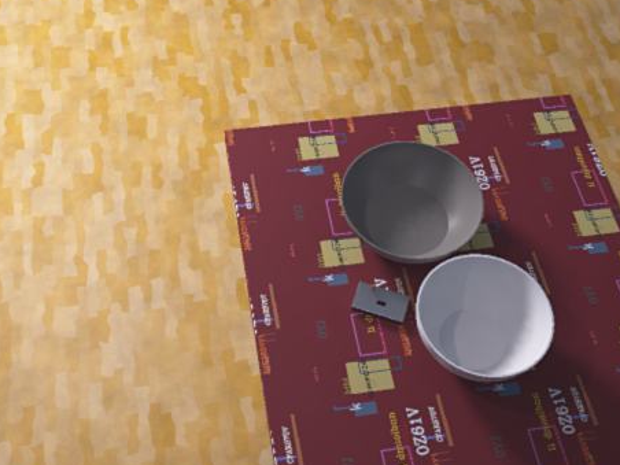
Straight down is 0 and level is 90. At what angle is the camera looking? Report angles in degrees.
32
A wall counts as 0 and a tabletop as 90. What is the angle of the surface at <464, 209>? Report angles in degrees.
38
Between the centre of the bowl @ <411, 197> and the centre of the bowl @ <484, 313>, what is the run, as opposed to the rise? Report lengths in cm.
19.1
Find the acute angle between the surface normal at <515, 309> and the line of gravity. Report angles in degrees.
55
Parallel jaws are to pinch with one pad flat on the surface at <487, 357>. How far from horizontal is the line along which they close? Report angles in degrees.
89
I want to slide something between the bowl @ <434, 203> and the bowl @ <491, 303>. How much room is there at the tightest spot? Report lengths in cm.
1.6
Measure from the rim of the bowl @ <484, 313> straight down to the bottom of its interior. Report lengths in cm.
7.2
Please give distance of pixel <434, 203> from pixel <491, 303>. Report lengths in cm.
17.0
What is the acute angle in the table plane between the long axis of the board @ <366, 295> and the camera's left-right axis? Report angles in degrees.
18
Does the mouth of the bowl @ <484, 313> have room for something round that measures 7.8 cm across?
yes
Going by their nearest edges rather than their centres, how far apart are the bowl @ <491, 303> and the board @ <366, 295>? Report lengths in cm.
3.0
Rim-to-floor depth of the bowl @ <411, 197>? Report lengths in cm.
5.4
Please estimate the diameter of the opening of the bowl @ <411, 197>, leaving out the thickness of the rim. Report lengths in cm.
18.6
